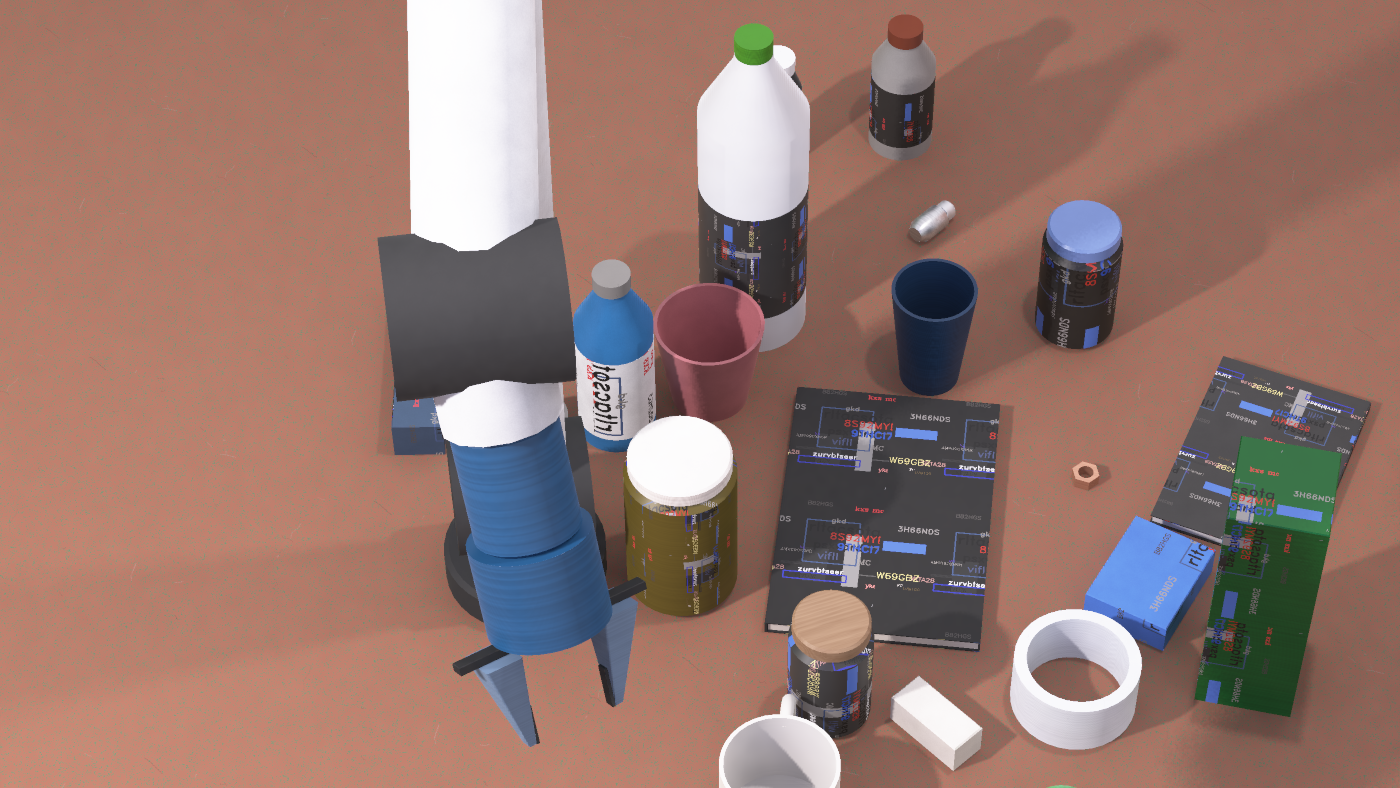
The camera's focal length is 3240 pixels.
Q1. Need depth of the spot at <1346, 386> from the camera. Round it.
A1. 2.6 meters.

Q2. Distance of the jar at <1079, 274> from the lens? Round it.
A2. 2.6 meters.

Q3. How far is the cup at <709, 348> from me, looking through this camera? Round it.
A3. 2.6 meters.

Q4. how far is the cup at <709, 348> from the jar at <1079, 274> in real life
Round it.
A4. 0.3 meters.

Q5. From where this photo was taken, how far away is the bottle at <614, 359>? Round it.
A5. 2.5 meters.

